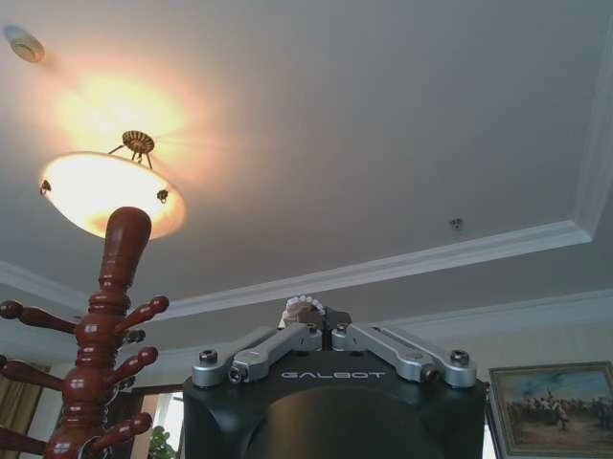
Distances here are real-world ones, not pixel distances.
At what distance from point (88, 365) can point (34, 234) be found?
95.94 inches

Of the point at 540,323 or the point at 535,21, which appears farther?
the point at 540,323

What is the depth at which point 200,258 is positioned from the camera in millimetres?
2824

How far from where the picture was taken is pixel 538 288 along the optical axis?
9.391 ft

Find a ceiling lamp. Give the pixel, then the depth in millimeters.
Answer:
(100,190), 1468 millimeters

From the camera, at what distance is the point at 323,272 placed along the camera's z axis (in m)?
2.97

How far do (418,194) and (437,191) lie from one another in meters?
0.10

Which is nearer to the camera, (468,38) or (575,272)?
(468,38)

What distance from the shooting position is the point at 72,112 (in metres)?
1.65

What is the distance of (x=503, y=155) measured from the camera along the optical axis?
1.83 meters

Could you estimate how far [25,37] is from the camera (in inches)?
52.71

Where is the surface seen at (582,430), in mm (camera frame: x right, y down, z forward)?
(1956, 1386, 2596)

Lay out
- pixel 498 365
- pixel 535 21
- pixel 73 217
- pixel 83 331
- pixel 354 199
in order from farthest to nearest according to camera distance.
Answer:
pixel 498 365
pixel 354 199
pixel 73 217
pixel 535 21
pixel 83 331

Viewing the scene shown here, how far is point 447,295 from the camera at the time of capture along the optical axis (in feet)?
9.84

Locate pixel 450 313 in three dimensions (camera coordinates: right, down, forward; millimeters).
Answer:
(1318, 719, 3320)

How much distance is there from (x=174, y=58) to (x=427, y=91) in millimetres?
1011

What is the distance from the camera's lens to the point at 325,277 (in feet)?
9.71

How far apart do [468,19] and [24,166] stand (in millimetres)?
2188
